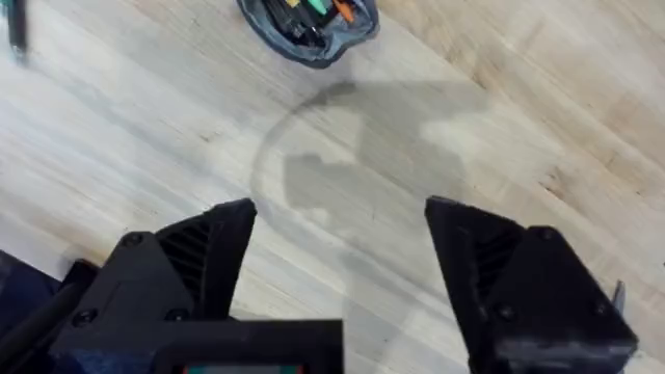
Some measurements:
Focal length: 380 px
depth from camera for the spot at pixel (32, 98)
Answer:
About 15.5 in
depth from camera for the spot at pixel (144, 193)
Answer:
About 16.5 in
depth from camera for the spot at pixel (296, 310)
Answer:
About 18.0 in
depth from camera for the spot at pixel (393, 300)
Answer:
About 18.0 in
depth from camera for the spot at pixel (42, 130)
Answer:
About 15.8 in
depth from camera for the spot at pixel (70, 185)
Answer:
About 16.4 in
